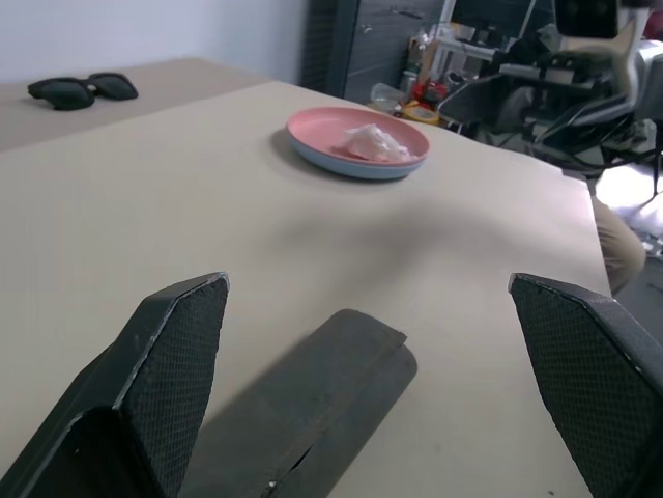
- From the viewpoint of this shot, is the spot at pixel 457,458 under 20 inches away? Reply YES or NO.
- YES
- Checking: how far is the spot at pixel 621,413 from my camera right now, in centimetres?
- It's 6.3 centimetres away.
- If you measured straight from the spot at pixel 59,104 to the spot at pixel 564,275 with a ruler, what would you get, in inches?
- Straight line: 25.0 inches.
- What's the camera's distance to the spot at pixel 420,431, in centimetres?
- I'd estimate 23.4 centimetres.
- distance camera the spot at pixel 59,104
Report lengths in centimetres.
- 52.6 centimetres from the camera.
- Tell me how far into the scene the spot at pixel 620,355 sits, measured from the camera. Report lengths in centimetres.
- The camera is 6.4 centimetres from the spot at pixel 620,355.
